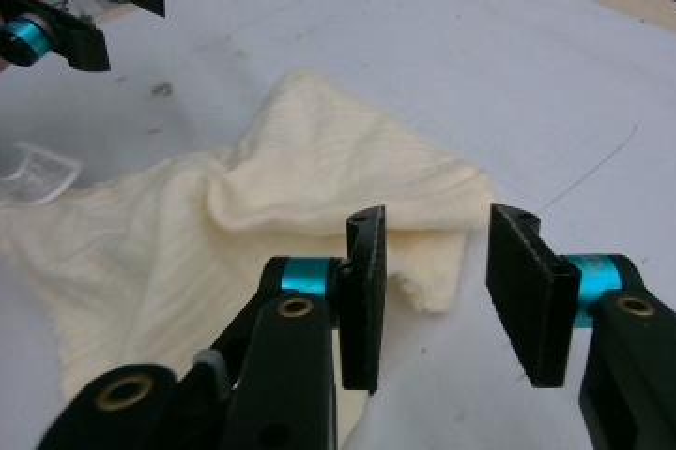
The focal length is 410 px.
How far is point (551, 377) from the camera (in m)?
0.079
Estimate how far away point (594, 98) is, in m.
0.276
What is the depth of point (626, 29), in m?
0.320
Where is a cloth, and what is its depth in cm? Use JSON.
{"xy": [260, 201], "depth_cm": 20.7}
